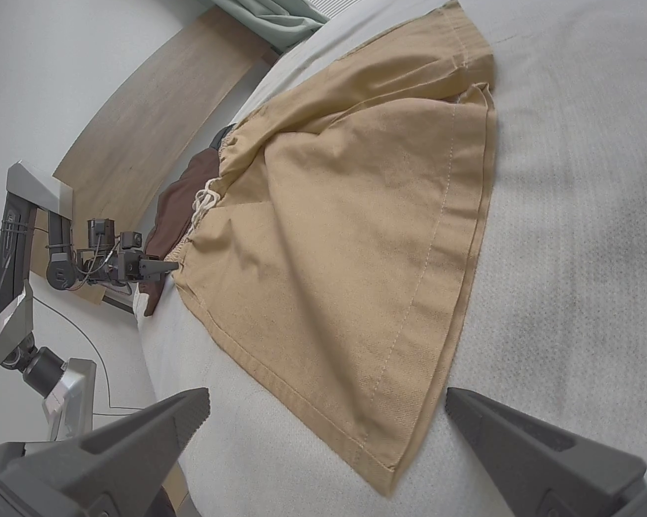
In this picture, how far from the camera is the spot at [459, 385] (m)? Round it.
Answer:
0.09
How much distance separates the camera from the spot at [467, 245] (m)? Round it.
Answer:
0.11
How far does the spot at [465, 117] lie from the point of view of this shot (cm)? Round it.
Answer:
13
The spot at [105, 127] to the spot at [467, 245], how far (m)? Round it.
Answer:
1.21
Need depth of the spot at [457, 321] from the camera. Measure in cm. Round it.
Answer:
10
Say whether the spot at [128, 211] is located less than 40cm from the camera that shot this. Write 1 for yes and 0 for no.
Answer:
0
